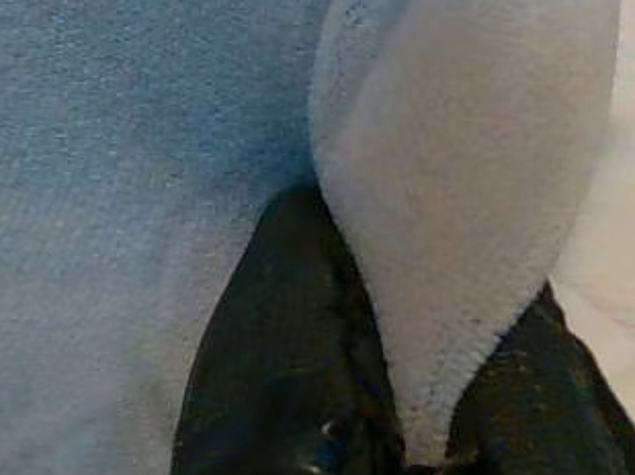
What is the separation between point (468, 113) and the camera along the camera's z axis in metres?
0.08

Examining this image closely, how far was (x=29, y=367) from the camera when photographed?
0.284ft

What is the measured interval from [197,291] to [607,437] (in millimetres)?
44

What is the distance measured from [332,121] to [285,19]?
1.4cm

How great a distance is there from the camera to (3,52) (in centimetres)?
8.8

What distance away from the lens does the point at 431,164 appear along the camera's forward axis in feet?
0.25

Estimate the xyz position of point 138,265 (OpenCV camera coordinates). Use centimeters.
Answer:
(-2.0, 0.3, 9.2)

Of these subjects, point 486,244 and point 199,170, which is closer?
point 486,244

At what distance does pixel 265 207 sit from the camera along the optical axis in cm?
8.6

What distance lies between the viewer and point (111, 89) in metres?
0.09

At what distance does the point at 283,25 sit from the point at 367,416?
4.9cm

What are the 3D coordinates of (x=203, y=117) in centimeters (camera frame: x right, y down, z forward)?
(-1.3, -1.4, 9.5)

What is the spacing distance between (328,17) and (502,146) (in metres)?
0.03

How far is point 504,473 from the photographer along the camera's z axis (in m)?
0.06

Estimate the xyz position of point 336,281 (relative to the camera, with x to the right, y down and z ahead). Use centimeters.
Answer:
(0.2, 0.4, 7.2)

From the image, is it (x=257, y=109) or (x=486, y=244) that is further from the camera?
(x=257, y=109)

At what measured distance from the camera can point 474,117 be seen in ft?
0.26

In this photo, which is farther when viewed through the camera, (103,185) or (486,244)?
(103,185)

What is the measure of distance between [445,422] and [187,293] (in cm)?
3.5

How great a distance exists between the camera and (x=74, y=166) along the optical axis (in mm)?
93

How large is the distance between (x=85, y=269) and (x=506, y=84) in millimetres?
48
